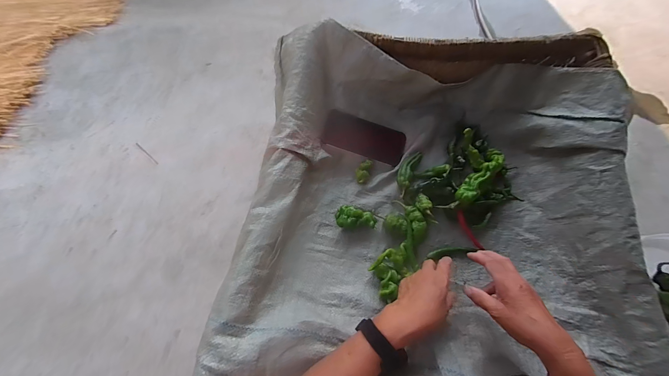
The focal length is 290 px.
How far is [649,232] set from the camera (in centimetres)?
109.2

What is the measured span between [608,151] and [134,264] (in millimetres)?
1264

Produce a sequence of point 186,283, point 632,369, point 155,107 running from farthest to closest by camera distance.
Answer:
point 155,107, point 186,283, point 632,369

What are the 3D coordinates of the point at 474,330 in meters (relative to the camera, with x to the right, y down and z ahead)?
(0.226, 0.230, 0.462)

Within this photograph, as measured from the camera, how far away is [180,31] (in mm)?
1621

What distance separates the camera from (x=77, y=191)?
1.091m

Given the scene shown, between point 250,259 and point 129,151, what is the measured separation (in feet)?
3.473

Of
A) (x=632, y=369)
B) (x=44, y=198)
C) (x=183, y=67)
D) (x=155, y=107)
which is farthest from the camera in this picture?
(x=183, y=67)

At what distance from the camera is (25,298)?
0.909 meters

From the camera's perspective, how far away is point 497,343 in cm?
44.9

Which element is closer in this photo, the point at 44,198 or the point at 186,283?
the point at 186,283

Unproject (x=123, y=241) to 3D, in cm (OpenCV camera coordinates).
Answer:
(-73.0, 18.4, 99.0)

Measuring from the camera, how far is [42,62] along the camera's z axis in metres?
1.433

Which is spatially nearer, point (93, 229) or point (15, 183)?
point (93, 229)

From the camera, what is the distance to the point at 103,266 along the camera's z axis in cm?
94.7

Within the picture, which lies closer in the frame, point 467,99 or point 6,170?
point 467,99

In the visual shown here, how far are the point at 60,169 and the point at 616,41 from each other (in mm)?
2954

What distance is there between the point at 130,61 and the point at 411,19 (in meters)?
1.512

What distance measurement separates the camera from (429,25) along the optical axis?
156.0 centimetres

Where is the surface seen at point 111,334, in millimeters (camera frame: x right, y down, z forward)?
(-660, 433, 848)

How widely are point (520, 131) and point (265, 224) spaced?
527 mm

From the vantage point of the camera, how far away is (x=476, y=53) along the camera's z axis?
55.9 cm

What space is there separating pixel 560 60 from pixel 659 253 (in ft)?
1.452
